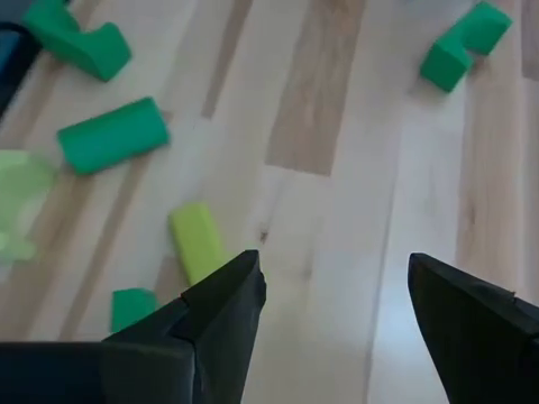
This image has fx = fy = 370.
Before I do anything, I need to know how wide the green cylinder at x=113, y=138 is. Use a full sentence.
To fit around the green cylinder at x=113, y=138, the fingers should spread 3.0 cm.
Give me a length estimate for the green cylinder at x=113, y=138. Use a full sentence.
The length of the green cylinder at x=113, y=138 is about 6.2 cm.
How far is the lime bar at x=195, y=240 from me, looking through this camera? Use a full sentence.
The picture puts the lime bar at x=195, y=240 at a depth of 21.2 cm.
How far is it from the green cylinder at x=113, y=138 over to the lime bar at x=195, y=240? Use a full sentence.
The lime bar at x=195, y=240 lies at a distance from the green cylinder at x=113, y=138 of about 8.3 cm.
